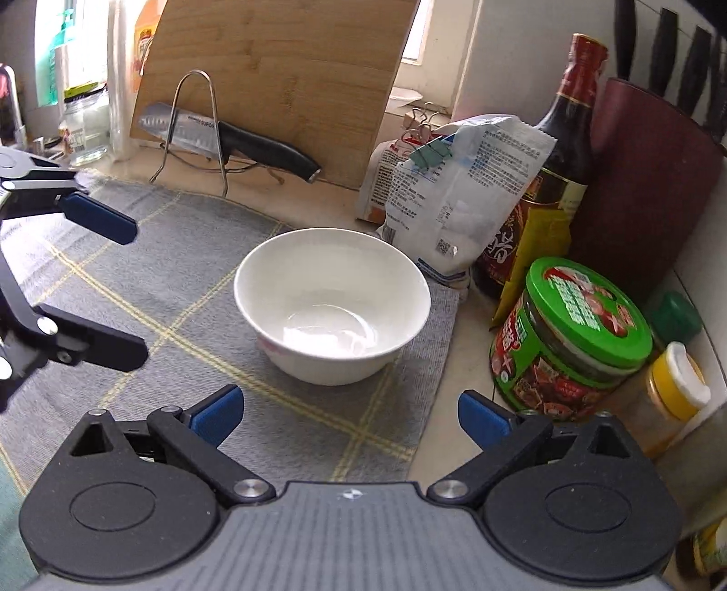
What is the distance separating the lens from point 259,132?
0.30 metres

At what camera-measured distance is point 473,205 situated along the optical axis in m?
0.24

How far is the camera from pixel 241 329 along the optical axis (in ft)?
0.73

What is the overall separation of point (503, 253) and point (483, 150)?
0.09 m

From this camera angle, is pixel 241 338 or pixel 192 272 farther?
pixel 192 272

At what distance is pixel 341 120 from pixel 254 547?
1.028 ft

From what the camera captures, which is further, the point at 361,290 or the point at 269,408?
the point at 361,290

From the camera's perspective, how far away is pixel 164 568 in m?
0.03

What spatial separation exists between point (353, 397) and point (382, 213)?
0.668 ft

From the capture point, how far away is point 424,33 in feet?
1.08

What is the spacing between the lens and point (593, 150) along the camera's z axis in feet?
0.62

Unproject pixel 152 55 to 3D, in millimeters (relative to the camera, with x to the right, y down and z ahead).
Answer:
(-272, -350, 300)

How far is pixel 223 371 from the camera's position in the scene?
19.6 centimetres

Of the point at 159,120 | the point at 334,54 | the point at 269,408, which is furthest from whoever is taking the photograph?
the point at 159,120

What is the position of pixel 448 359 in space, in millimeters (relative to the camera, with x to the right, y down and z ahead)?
(69, 34, 232)

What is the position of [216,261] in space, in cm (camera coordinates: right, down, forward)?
(-11.5, -4.3, 26.9)

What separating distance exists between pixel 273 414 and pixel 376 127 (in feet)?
0.81

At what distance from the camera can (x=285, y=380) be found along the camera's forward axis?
199 mm

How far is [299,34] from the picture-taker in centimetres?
24.9

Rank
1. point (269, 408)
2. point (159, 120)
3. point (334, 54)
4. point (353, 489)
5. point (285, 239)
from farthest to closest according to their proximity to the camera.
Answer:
point (159, 120)
point (334, 54)
point (285, 239)
point (269, 408)
point (353, 489)

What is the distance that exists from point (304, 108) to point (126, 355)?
0.27 m

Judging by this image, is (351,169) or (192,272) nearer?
(192,272)

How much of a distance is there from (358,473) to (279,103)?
1.057 feet
